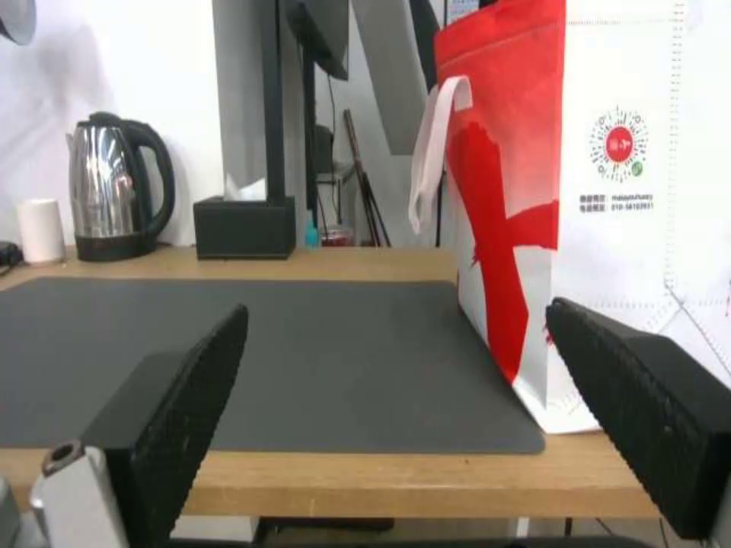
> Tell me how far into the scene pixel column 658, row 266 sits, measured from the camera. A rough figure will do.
About 30cm
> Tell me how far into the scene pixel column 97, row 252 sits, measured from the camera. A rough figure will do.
About 80cm
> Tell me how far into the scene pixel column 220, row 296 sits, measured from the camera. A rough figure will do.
About 63cm
